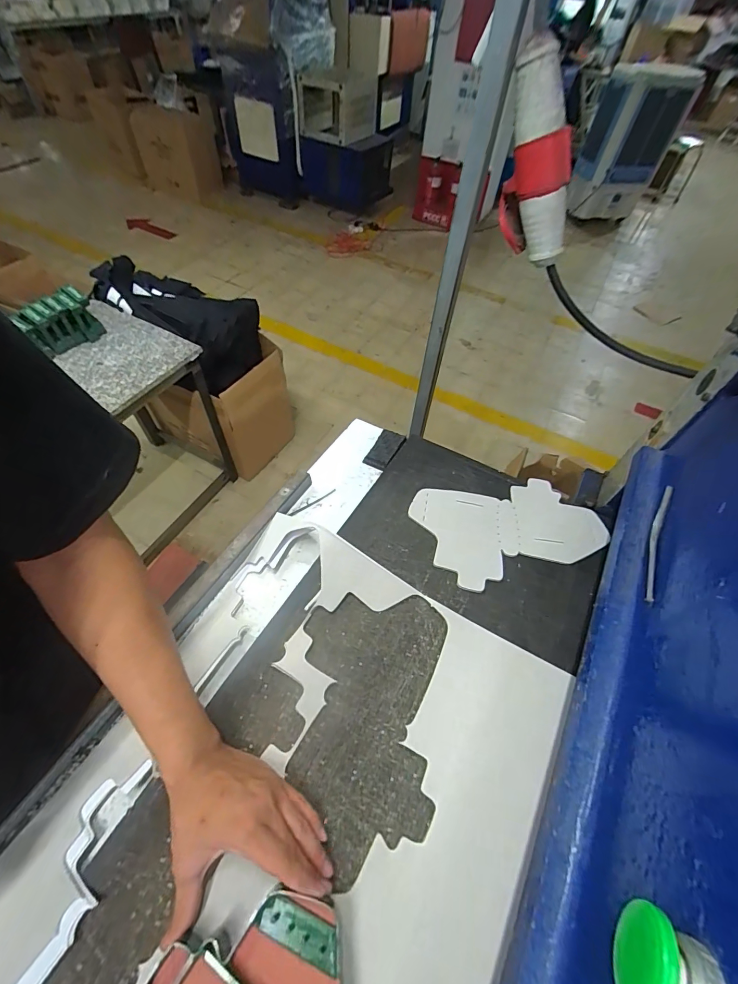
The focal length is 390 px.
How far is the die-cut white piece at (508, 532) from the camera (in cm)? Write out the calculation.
Edge pixels: (434, 551), (609, 535)
Actual size ≈ 26.8 cm
Apparent size = sqrt((609 - 434)^2 + (551 - 535)^2) = 176 px
Distance from the camera = focal length * actual size / apparent size = 390 * 26.8 / 176 = 59.4 cm
